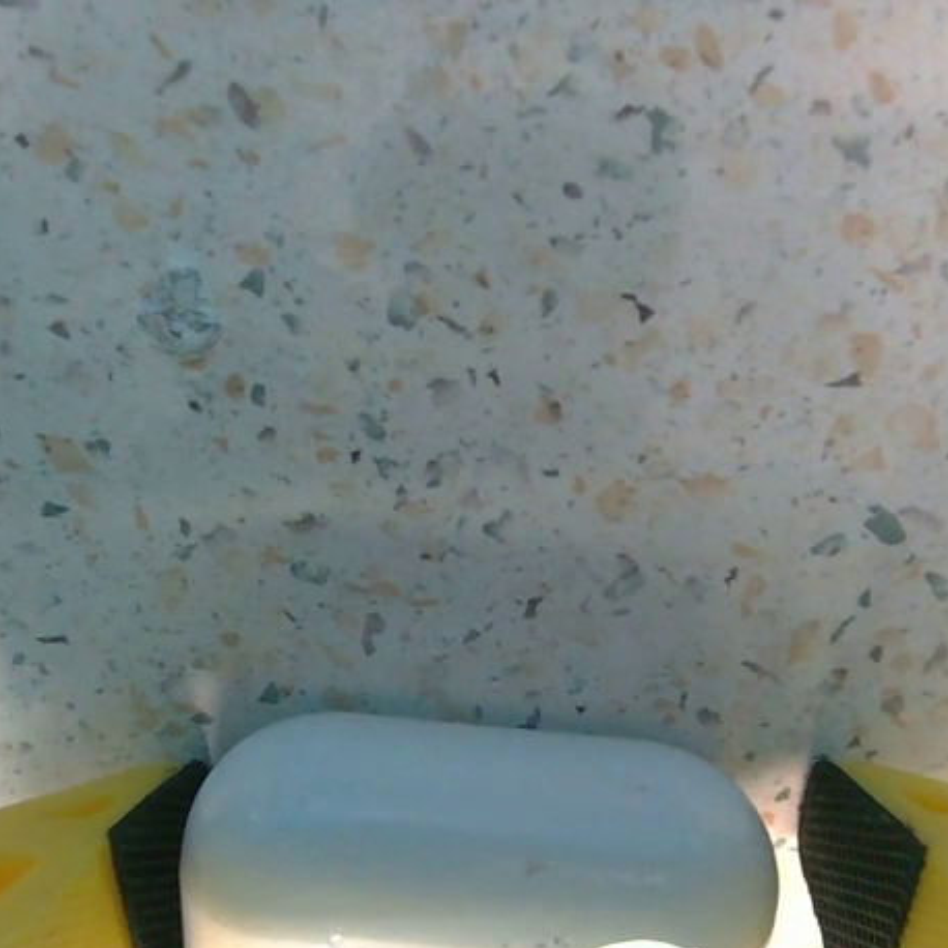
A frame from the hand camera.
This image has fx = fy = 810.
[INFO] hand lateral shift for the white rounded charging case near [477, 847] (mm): 3 left
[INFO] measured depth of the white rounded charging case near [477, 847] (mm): 76
